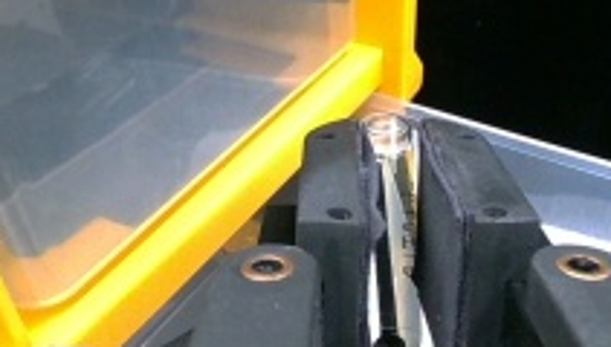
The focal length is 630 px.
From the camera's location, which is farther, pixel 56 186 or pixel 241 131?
pixel 241 131

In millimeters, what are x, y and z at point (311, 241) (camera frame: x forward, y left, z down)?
(83, -1, 9)

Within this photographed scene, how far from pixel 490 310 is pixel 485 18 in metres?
0.406

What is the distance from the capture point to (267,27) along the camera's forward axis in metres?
0.141

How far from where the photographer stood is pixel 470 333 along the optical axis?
83 millimetres

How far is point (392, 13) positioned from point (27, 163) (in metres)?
0.113

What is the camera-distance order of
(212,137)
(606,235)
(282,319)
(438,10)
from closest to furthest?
(282,319) < (212,137) < (606,235) < (438,10)

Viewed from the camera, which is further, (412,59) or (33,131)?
(412,59)

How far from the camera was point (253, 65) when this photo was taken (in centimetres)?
14.0

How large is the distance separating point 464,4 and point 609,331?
422 mm

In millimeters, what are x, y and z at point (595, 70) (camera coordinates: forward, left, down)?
(432, -206, -73)

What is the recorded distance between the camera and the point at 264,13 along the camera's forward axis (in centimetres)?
13.9

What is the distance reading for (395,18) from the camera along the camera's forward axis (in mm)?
177

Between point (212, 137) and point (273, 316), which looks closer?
point (273, 316)

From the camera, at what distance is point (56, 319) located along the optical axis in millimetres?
105

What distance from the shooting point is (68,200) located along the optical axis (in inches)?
4.05

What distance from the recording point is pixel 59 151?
0.325 ft

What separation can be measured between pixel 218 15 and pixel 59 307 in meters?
0.061

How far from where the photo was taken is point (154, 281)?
0.117 m

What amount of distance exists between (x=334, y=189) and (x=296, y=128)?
0.063 meters

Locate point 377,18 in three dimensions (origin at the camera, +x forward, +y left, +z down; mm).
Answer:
(178, -21, -44)

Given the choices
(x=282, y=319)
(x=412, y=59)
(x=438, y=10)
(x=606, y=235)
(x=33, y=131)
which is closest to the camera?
(x=282, y=319)
